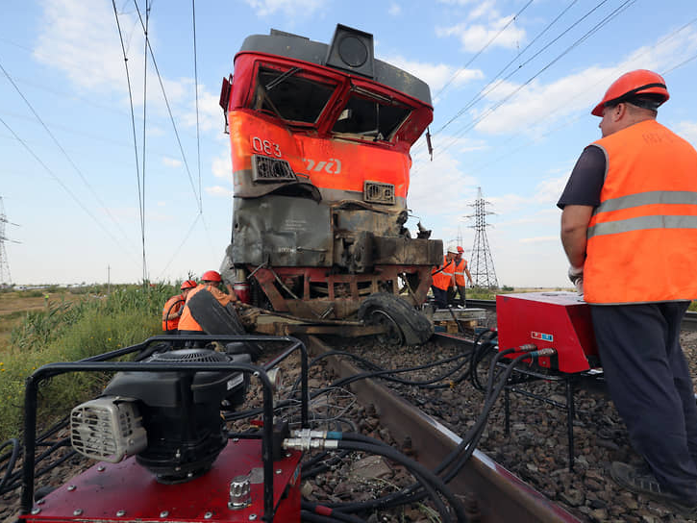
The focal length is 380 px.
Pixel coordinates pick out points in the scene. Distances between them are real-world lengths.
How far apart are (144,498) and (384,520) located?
0.94 metres

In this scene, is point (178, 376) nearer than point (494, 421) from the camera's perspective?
Yes

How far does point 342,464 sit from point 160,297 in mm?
7713

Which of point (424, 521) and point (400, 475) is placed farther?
point (400, 475)

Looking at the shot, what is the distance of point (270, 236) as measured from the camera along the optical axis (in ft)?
17.0

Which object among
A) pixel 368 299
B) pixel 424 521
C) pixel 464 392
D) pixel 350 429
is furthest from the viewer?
pixel 368 299

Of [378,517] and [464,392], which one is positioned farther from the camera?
[464,392]

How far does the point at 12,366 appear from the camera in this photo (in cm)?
395

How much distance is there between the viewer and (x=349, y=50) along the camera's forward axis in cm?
534

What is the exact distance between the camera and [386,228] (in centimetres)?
591

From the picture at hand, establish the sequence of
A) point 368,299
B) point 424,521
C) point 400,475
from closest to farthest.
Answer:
point 424,521
point 400,475
point 368,299

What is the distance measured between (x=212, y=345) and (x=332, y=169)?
10.2 feet

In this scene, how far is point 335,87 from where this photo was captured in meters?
5.39

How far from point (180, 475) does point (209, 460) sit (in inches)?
4.1

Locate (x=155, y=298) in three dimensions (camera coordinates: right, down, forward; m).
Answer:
(-4.20, 0.80, 8.45)

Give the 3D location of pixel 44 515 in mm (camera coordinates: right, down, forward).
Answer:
(-922, 772, 1189)

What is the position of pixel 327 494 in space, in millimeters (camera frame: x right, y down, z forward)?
(-98, 1099, 1807)

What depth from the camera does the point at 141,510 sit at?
1.22m

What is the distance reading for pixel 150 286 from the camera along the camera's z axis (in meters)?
9.19

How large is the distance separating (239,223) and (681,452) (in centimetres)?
477

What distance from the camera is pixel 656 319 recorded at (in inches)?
66.5

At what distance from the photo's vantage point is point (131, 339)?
5.09 metres

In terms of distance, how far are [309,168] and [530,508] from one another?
16.7 ft
